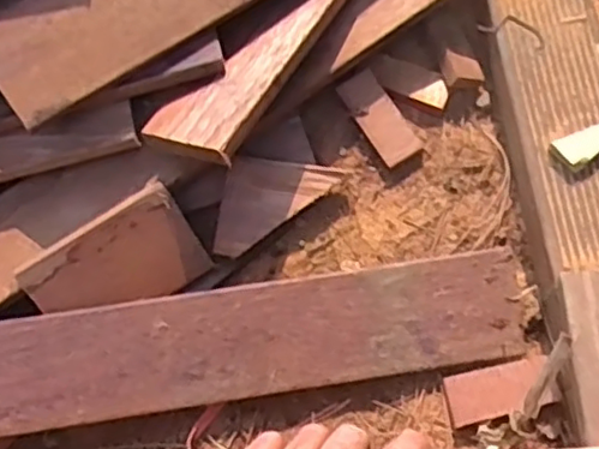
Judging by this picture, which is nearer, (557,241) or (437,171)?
(557,241)

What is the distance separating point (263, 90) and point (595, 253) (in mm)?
215

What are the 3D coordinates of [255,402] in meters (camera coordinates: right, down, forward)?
(-0.027, 0.108, 0.451)

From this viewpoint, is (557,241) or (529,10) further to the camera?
(529,10)

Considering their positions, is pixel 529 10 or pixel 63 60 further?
pixel 529 10

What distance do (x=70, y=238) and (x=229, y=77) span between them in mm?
136

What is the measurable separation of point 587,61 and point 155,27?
269 millimetres

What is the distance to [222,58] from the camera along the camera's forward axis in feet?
1.478

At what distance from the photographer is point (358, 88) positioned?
497 millimetres

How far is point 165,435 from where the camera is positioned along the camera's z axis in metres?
0.458

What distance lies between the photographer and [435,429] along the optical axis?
0.441 metres

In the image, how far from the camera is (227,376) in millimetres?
438

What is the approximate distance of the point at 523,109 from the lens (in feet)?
1.514

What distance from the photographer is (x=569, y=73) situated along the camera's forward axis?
46.4 cm

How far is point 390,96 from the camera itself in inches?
19.42

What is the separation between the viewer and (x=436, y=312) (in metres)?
0.443

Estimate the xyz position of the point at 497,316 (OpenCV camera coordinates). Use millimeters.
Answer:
(119, 55, 443)

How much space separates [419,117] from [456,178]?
0.052 metres

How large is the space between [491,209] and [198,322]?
0.199 meters

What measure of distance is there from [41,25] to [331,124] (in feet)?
0.621

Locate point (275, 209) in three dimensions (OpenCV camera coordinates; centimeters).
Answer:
(-1.5, -1.0, 47.4)
